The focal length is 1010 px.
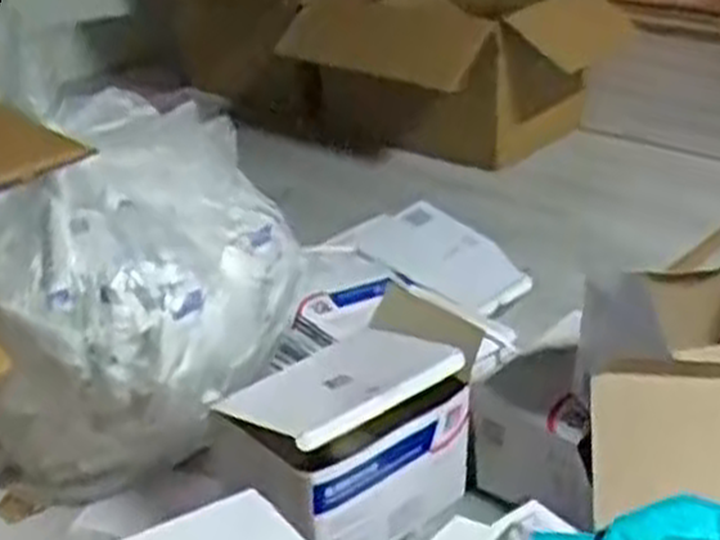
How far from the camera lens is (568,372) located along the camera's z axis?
1.424 metres

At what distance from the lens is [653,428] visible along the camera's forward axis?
0.803 m

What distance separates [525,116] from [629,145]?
32.3cm

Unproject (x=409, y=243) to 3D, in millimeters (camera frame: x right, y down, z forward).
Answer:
(82, -43, 1665)

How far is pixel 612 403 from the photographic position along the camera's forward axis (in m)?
0.796

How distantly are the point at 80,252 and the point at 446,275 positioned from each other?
2.206 ft

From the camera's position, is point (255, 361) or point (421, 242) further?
point (421, 242)

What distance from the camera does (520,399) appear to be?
1365 mm

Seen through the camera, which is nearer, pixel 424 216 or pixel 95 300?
pixel 95 300

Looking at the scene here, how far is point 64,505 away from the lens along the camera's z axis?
1322mm

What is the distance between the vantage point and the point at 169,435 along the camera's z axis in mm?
1246

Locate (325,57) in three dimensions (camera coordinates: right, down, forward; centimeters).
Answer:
(-7.5, -46.8, 222.2)

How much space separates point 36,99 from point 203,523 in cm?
64.3

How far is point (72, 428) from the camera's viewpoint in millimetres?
1251

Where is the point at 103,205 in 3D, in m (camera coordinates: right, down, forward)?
(-0.304, -0.077, 1.200)

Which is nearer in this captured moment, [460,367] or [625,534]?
[625,534]

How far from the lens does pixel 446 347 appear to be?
3.903ft

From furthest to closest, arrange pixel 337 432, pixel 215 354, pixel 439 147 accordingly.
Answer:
pixel 439 147, pixel 215 354, pixel 337 432

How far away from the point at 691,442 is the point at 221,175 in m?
0.747

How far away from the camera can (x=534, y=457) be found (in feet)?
4.363

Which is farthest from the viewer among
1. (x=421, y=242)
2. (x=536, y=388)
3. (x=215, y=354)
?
(x=421, y=242)

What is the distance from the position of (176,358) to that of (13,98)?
439 mm

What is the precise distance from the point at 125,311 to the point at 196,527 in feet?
1.000
